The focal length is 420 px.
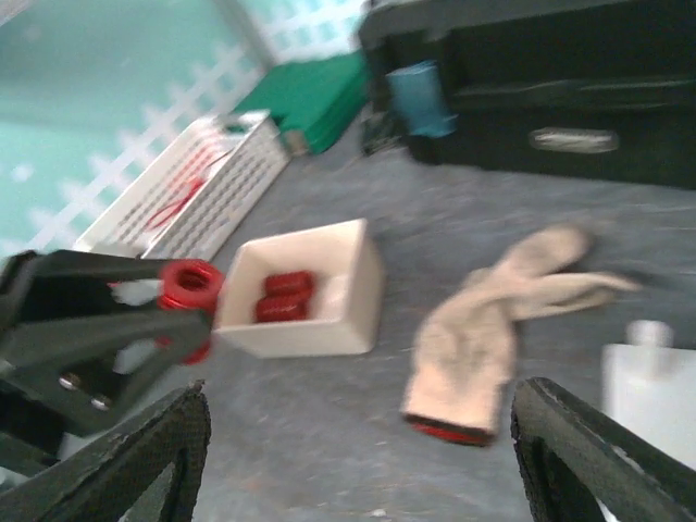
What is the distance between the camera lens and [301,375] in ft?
1.31

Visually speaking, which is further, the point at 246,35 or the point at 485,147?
the point at 246,35

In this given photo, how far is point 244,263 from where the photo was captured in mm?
441

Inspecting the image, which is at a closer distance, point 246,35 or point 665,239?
point 665,239

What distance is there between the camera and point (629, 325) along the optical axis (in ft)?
0.97

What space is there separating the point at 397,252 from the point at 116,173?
51.8 cm

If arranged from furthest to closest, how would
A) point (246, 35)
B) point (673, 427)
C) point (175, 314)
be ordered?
point (246, 35), point (673, 427), point (175, 314)

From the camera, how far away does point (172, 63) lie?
0.72 meters

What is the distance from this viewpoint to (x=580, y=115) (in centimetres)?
32.4

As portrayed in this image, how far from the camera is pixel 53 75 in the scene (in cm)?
60.3

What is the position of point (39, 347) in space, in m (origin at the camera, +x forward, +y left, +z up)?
(0.172, 0.126, -0.036)

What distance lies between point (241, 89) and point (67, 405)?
75.3 cm

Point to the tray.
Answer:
[314,314]

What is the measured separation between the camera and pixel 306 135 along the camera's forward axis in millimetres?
601

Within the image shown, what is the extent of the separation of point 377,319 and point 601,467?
0.34m

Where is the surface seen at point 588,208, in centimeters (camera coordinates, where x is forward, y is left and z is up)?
(37.0, -21.5, 4.5)

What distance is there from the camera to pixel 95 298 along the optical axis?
22.0 centimetres

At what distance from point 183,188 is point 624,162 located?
25.81 inches
